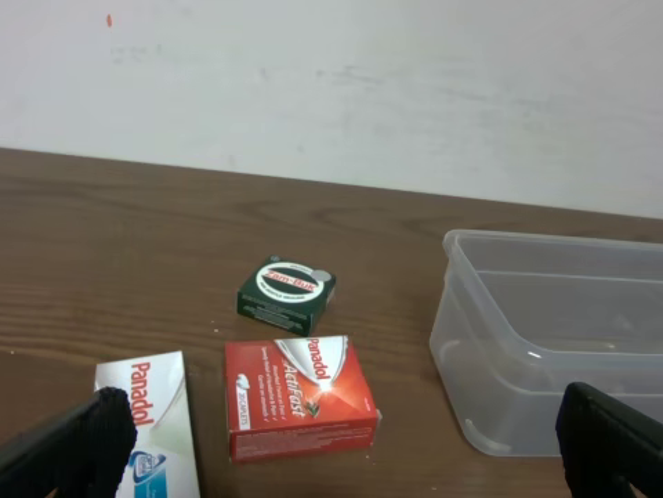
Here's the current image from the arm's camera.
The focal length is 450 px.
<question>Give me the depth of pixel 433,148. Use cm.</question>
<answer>60.3 centimetres.</answer>
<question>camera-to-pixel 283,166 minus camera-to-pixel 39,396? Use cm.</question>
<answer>32.8 centimetres.</answer>
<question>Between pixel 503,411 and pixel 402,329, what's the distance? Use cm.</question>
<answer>12.4 centimetres.</answer>
